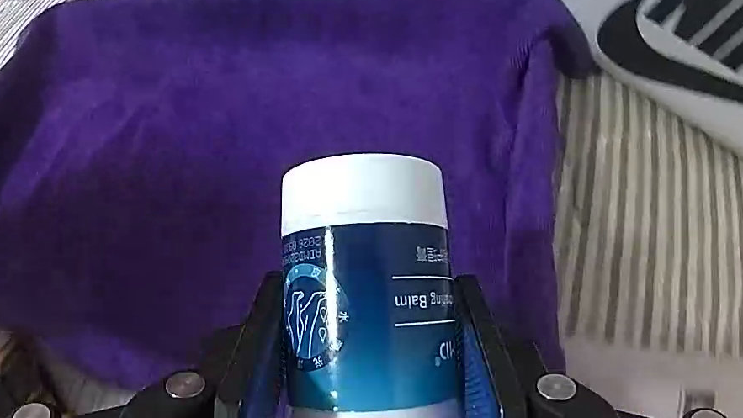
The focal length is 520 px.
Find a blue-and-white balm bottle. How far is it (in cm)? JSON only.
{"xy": [372, 340], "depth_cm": 8.7}
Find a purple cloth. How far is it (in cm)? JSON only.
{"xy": [225, 121], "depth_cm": 26.4}
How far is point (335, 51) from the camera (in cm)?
27.6
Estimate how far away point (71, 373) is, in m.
0.194
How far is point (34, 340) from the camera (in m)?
0.202
